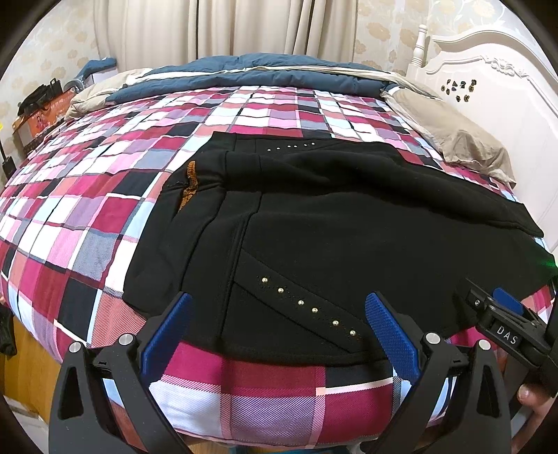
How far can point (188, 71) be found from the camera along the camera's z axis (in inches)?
25.64

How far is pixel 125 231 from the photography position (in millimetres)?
194

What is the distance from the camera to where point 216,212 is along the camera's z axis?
214mm

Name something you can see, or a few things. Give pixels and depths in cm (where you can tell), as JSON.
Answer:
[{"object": "black pants", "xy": [334, 223], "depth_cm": 21.2}, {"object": "checked bedspread", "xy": [87, 209]}, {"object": "tan pillow", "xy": [453, 136]}, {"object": "white headboard", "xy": [488, 70]}, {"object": "blue quilt", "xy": [243, 77], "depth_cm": 64.4}]

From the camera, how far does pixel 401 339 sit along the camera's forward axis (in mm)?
70

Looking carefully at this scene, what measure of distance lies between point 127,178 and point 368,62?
1.73 meters

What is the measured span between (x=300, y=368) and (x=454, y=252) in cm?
22.8

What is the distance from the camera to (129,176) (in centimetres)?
25.7

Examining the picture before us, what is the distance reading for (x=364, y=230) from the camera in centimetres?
21.1

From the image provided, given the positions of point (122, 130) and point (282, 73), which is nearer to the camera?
point (122, 130)

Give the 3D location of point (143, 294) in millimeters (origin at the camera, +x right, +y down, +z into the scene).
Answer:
(-112, 50, 146)

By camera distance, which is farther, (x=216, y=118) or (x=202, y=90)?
(x=202, y=90)

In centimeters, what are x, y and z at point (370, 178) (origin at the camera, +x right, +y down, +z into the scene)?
(11.0, -6.7, 23.6)

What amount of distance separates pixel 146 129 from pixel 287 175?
1.274 feet

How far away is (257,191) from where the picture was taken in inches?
9.59

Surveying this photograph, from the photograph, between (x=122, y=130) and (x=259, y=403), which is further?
(x=122, y=130)

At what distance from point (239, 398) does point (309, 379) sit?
0.05m

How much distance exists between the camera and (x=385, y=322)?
8.8 cm
